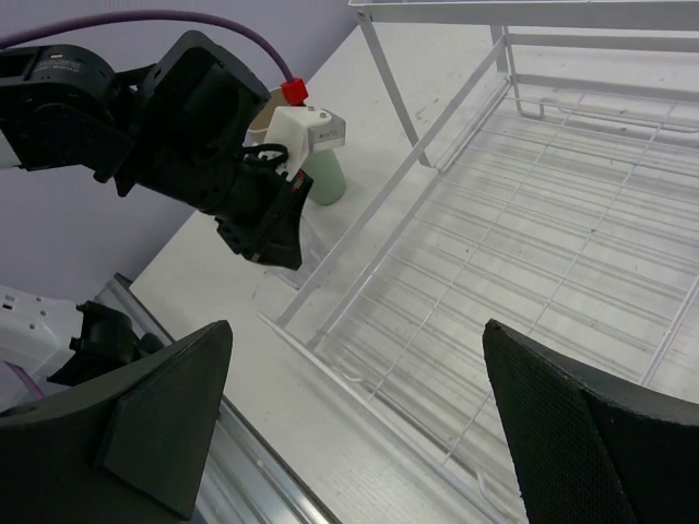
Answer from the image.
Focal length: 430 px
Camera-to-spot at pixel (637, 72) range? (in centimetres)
49.1 cm

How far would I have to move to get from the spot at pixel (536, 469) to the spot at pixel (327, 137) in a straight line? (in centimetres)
33.5 cm

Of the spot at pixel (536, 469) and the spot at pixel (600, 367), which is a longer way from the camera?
the spot at pixel (600, 367)

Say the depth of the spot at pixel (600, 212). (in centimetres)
42.3 cm

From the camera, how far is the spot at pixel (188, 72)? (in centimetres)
28.5 cm

